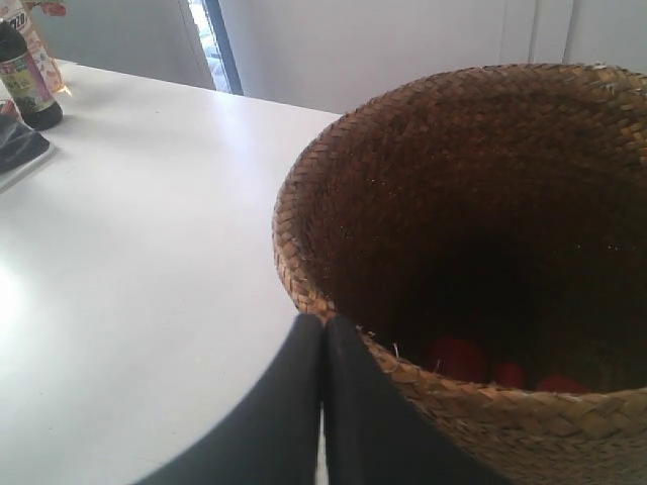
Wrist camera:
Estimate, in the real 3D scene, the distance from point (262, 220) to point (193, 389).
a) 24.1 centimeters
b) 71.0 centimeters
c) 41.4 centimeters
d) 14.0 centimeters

a

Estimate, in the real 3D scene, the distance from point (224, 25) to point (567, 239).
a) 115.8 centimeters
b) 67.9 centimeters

a

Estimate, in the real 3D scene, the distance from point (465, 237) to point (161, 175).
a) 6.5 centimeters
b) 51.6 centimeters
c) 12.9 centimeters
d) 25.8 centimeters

b

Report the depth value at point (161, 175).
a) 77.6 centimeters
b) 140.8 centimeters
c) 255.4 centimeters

a

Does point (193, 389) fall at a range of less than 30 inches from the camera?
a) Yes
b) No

a

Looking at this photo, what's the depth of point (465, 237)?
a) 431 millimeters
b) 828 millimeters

a

